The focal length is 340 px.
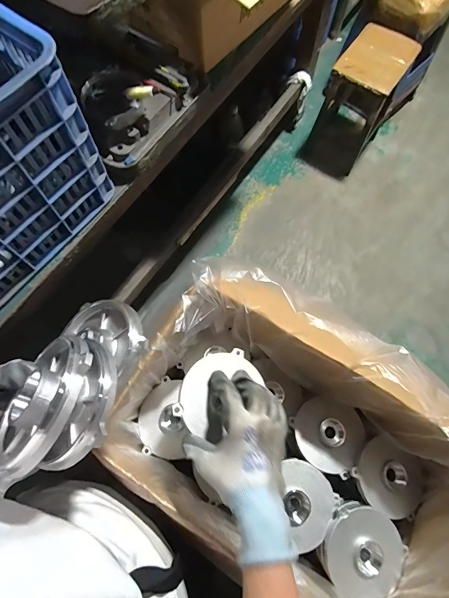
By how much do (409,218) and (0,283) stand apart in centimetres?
157.0

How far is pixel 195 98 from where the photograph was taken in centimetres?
76.2

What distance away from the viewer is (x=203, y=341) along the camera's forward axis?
0.56 metres

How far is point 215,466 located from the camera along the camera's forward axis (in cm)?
33.4

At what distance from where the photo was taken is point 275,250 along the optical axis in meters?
1.47

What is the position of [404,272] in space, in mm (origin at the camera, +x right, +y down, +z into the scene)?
(764, -114, 1429)

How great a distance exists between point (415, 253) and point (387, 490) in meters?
1.21

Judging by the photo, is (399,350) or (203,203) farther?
(203,203)

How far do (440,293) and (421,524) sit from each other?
1123 millimetres

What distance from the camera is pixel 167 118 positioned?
2.466ft

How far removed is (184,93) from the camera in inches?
29.75

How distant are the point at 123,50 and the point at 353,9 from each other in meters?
1.69

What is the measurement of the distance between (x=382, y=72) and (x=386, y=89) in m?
0.07

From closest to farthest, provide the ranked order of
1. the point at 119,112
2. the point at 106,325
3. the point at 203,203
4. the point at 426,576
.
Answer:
the point at 106,325 → the point at 426,576 → the point at 119,112 → the point at 203,203

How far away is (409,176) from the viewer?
161.3 centimetres

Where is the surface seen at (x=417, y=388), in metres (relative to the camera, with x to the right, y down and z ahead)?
(0.241, 0.111, 0.420)

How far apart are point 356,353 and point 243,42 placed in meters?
0.86

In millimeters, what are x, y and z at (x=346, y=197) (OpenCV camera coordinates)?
(569, -474, 1570)

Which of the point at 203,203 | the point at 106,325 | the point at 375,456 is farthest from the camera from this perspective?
the point at 203,203

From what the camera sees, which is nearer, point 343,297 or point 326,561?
point 326,561

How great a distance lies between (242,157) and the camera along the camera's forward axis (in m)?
1.34

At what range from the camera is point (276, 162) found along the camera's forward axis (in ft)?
5.29

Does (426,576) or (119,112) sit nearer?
(426,576)
